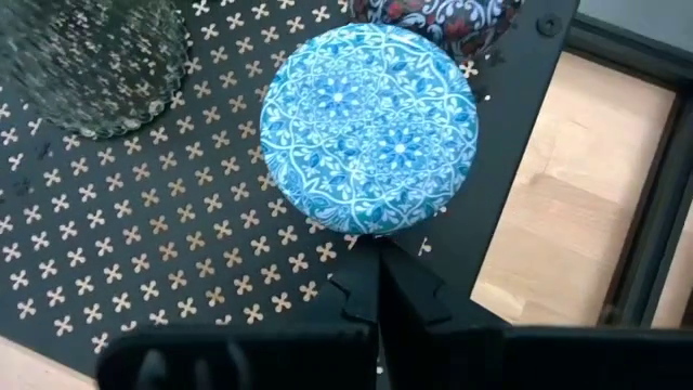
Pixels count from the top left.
Toward the round blue-and-white patterned candle holder at pixel x=369, y=122, the purple-speckled holder at pixel x=462, y=25 must move in the image in this vertical direction: down.
To be horizontally centred in the photo, the purple-speckled holder at pixel x=462, y=25 would need to move left.
